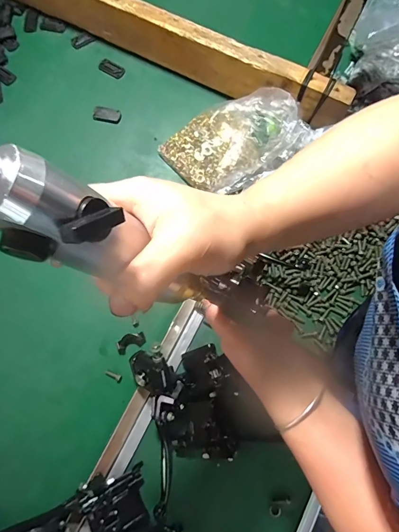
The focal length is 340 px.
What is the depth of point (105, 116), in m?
0.60
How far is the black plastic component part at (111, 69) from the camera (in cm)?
62.9
